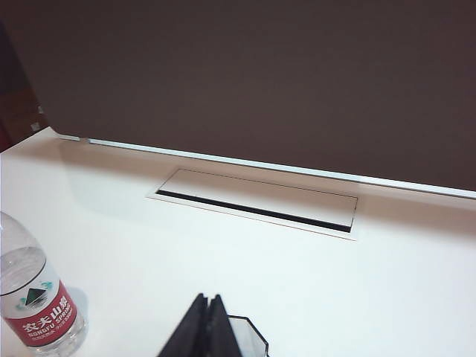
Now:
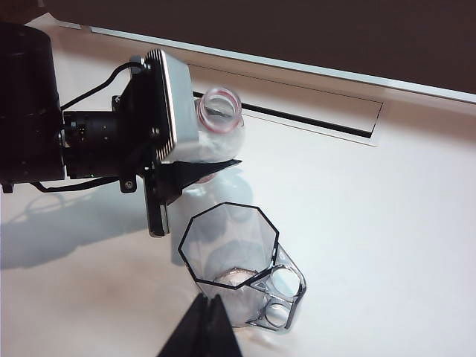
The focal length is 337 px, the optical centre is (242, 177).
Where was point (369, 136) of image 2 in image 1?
[348, 230]
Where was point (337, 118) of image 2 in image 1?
[318, 214]
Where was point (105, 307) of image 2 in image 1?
out of view
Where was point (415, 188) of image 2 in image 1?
[397, 281]
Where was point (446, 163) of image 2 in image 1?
[423, 254]
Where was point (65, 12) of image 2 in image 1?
[66, 127]
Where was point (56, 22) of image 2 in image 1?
[57, 135]
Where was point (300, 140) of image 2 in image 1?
[285, 237]
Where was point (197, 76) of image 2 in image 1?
[187, 179]
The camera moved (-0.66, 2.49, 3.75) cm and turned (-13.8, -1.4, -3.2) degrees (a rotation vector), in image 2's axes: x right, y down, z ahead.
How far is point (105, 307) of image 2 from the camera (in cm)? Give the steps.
Same point in image 1: out of view, so can't triangulate
Estimated depth ~ 34.7 cm
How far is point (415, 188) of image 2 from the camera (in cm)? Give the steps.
Same point in image 1: (397, 281)
Lens distortion: small
Without the rotation = (397, 281) rotated by (13.8, 1.4, 3.2) degrees = (396, 206)
Disparity in x = 396 - 415 = -19 px
Pixels from centre = 396 - 242 = 154 px
Depth = (focal length * move right - pixels from centre * move ahead) / disparity = (337 * (-0.66) - 154 * 3.75) / (-19) = (-222.42 - 577.5) / (-19) = -799.92 / (-19) = 42.1 cm
